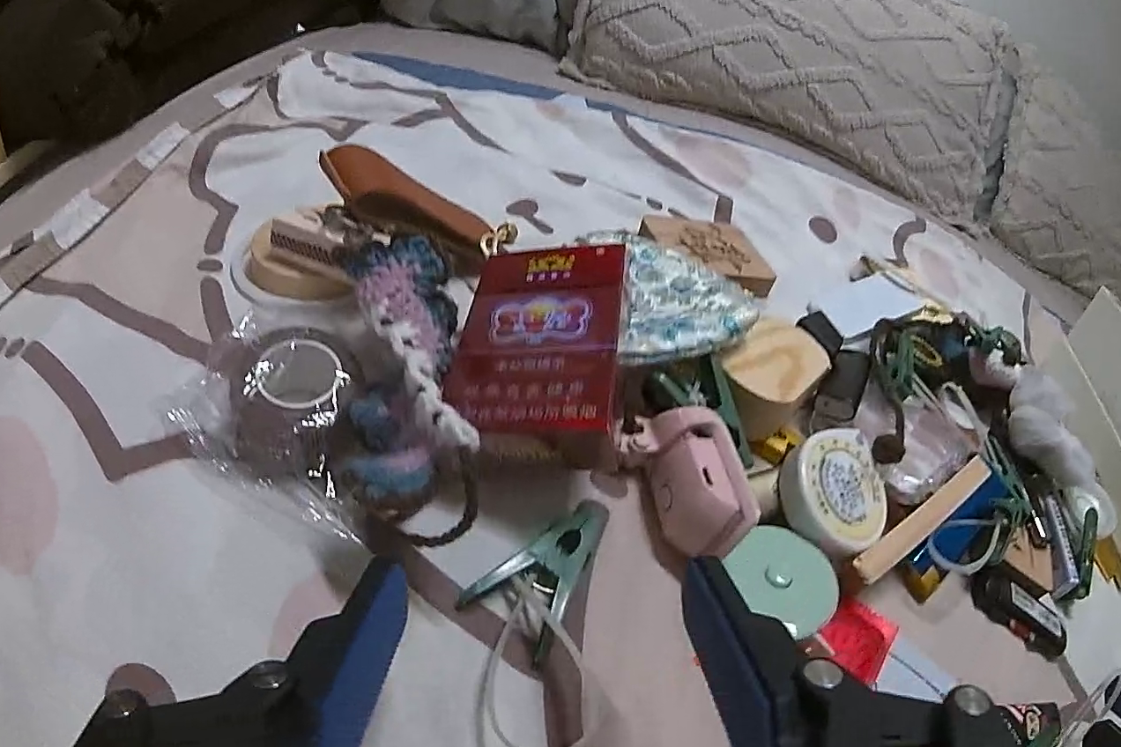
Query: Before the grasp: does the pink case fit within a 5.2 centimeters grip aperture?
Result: Yes.
